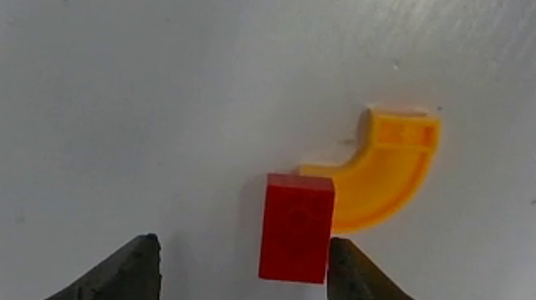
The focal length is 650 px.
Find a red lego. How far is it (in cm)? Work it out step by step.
Location: (301, 203)
Edges: (262, 225), (328, 231)
Apparent span = √((328 − 262)² + (231 − 225)²) = 66 px
True span ≈ 1.5 cm
Depth = focal length × true span ÷ apparent span = 650 × 1.5 ÷ 66 = 14.8 cm
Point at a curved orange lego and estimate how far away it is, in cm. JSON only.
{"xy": [380, 178], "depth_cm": 16.0}
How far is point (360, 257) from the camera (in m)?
0.128
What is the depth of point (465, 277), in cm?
17.2
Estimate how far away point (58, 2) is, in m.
0.155
